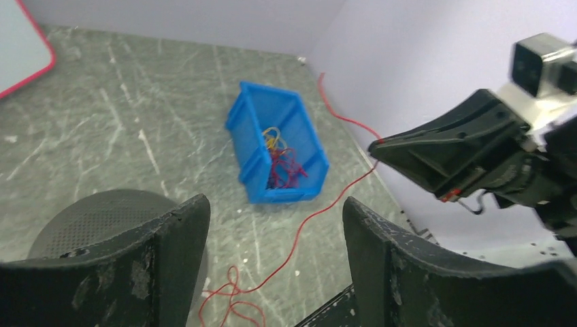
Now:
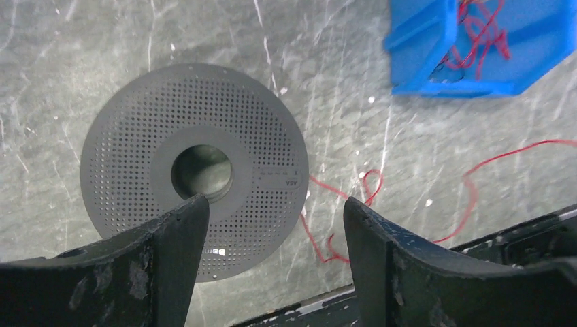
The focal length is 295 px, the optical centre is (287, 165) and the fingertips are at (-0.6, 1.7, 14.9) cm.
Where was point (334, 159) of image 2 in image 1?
[223, 252]
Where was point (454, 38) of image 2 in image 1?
[270, 163]
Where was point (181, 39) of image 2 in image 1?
[101, 185]
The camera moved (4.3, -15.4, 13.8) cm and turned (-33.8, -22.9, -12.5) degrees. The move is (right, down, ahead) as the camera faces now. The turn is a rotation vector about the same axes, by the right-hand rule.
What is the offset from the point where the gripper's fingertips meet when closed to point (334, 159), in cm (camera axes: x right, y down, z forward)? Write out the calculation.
Same point in image 1: (223, 252)
Lens distortion: small
Without the rotation = (223, 252) rotated by (33.8, 22.9, 12.5) degrees = (348, 69)
Disparity in y = 69 - 159 = -90 px
Pixels from centre = 69 - 165 = -96 px
Depth = (focal length · move down - pixels from centre · move ahead) / disparity = (295 · (-15.4) - (-96) · 13.8) / (-90) = (-4543 - (-1324.8)) / (-90) = -3218.2 / (-90) = 35.8 cm
Right of the camera = (x - centre x) · depth / focal length = (334 - 287) · 35.8 / 295 = 5.7 cm
Down from the camera = (y - centre y) · depth / focal length = (159 - 165) · 35.8 / 295 = -0.7 cm
Offset = (right, down, depth) - fingertips = (5.7, -0.7, 35.8) - (-0.6, 1.7, 14.9) = (6.3, -2.4, 20.9) cm
Between the fingers? no
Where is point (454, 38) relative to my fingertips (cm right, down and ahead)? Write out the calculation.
Same point in image 1: (270, 163)
Lens distortion: small
Without the rotation = (270, 163) rotated by (33.8, 22.9, 12.5) degrees = (430, -33)
Disparity in y = -33 - 38 = -71 px
Pixels from centre = -33 - 165 = -198 px
Depth = (focal length · move down - pixels from centre · move ahead) / disparity = (295 · (-15.4) - (-198) · 13.8) / (-71) = (-4543 - (-2732.4)) / (-71) = -1810.6 / (-71) = 25.5 cm
Right of the camera ≈ 14.6 cm
Down from the camera ≈ -11.1 cm
Offset = (right, down, depth) - fingertips = (14.6, -11.1, 25.5) - (-0.6, 1.7, 14.9) = (15.2, -12.8, 10.6) cm
Between the fingers? no
